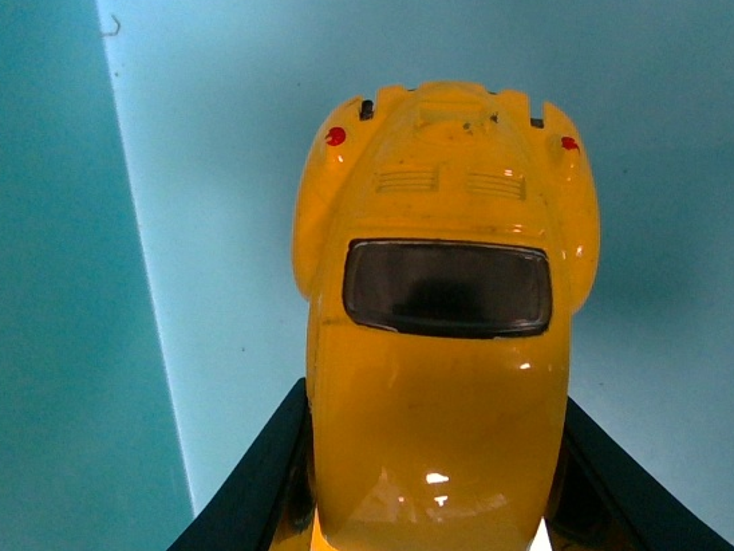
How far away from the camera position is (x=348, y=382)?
70 millimetres

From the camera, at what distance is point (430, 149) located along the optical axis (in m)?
0.072

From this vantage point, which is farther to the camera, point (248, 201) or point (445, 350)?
point (248, 201)

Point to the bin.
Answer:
(19, 276)

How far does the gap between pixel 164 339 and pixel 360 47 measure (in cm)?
9.5

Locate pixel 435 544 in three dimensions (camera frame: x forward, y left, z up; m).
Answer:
(0.074, -0.010, -0.037)

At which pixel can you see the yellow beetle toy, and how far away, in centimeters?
[439,343], 6.8 centimeters

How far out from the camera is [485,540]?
73mm

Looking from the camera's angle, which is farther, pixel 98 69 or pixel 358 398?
pixel 98 69

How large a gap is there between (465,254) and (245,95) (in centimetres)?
9.4

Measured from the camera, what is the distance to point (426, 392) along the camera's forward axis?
6.9 centimetres

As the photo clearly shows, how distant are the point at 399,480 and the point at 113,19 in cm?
14.2

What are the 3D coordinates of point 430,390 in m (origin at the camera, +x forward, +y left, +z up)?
(0.069, -0.008, -0.015)

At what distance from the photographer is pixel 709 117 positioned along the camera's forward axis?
0.392ft

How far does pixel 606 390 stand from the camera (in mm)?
128

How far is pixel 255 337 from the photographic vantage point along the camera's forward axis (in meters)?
0.145

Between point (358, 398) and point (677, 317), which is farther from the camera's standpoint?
point (677, 317)

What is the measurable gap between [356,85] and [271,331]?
2.66 inches

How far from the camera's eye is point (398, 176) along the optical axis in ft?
0.232
